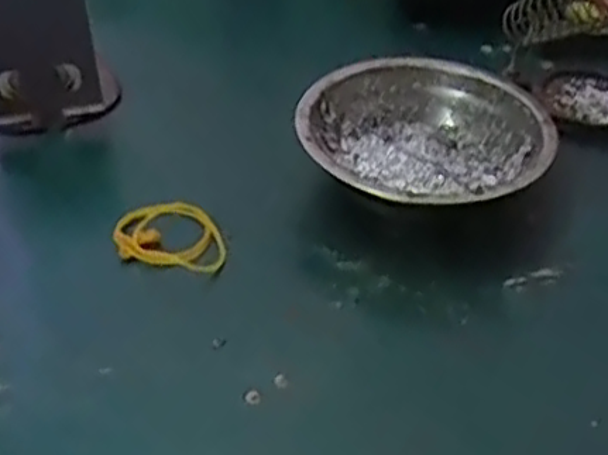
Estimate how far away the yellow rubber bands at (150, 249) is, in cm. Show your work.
Edges: (112, 231), (227, 248)
Real span ≈ 5.5 cm
Apparent span = sqrt((227 - 112)^2 + (248 - 231)^2) = 116 px
Focal length ≈ 860 px
Distance = focal length * real span / apparent span = 860 * 5.5 / 116 = 40.8 cm
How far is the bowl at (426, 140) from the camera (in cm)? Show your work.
Edges: (294, 130), (556, 130)
Real span ≈ 13.6 cm
Apparent span = 556 - 294 = 262 px
Distance = focal length * real span / apparent span = 860 * 13.6 / 262 = 44.6 cm
